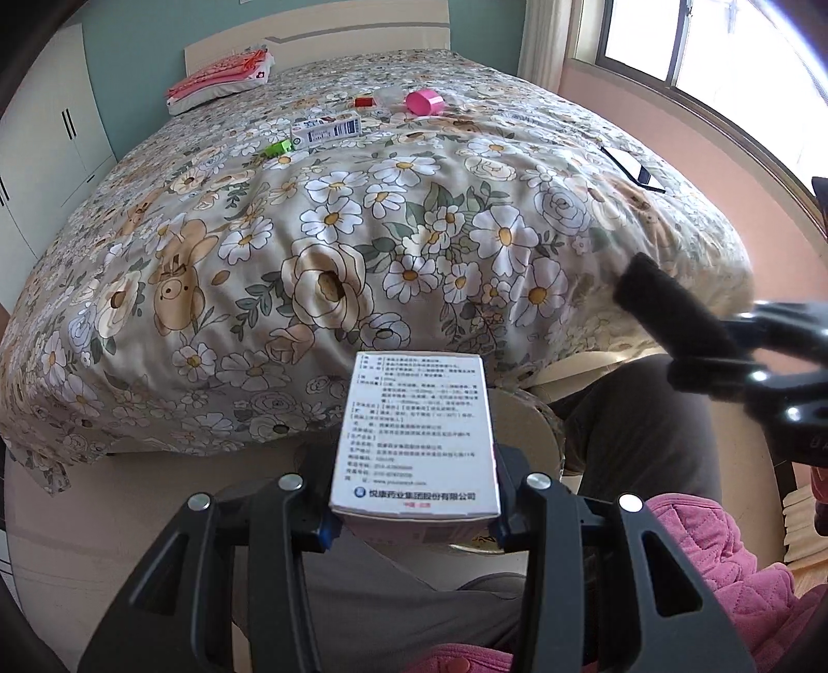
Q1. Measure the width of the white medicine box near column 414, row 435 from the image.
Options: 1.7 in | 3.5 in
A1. 1.7 in

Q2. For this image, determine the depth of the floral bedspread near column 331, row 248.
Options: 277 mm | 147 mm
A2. 277 mm

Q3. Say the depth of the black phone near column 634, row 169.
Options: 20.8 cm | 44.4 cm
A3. 44.4 cm

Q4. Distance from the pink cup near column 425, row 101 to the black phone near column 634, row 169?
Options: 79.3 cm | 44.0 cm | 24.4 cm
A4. 44.0 cm

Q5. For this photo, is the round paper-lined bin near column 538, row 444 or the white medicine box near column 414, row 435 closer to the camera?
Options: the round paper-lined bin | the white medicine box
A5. the white medicine box

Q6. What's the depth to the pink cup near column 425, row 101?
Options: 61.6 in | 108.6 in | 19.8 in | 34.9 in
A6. 19.8 in

